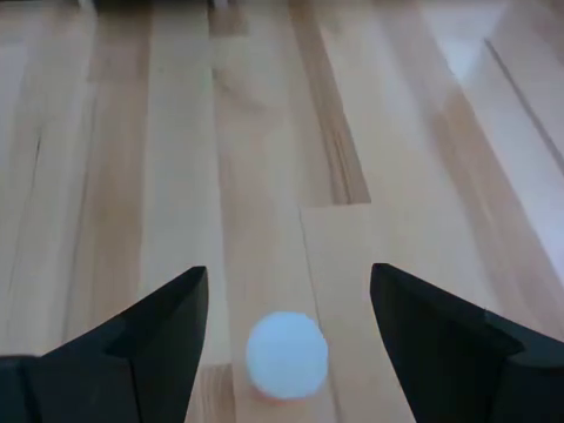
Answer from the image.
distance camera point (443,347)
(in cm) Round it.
7 cm

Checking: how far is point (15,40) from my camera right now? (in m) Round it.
0.29 m

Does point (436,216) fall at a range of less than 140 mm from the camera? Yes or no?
no

